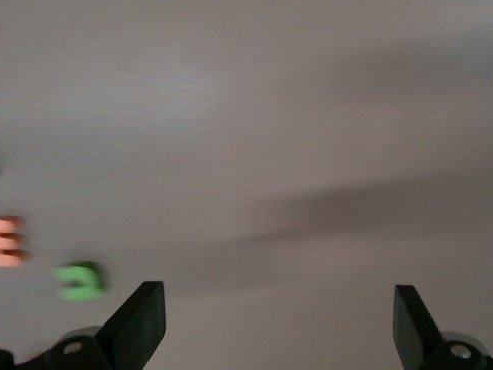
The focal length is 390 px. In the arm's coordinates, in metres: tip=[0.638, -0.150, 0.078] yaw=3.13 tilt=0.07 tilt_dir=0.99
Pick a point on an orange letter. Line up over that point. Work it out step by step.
Orange letter: pixel (1, 240)
Spot straight below the gripper: (293, 234)
Offset right in the image ≈ -0.190 m
Offset up in the image ≈ -0.001 m
Image right, in the arm's axes = (cos(yaw), sin(yaw)) = (cos(3.13), sin(3.13)) = (-1.000, 0.012)
Image up, in the arm's axes = (-sin(yaw), cos(yaw)) = (-0.012, -1.000)
Move = offset right × image right + offset up × image up = -0.190 × (-1.000, 0.012) + (-0.001) × (-0.012, -1.000) = (0.190, -0.001) m
Target = tip + move = (0.638, -0.150) + (0.190, -0.001) = (0.828, -0.151) m
Length of the move = √(0.190² + (-0.001)²) = 0.190 m
Lined up before moving (within 0.02 m)? 0.190 ≥ 0.02, so no
